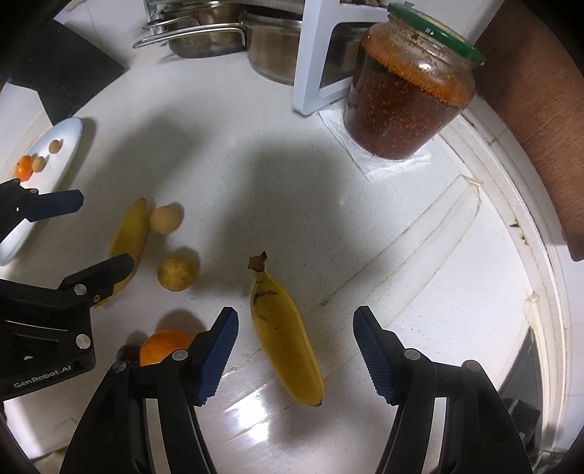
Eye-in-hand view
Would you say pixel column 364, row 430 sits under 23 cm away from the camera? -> yep
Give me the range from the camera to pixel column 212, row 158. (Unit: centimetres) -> The depth is 18.3 cm.
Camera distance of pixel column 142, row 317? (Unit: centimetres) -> Maybe 14.3 cm.
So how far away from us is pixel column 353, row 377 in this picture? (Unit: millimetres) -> I'd estimate 149 mm.
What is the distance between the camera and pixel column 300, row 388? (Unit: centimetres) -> 12.4 cm or so.
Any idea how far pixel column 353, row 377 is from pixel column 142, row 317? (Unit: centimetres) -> Roughly 17.2 cm.
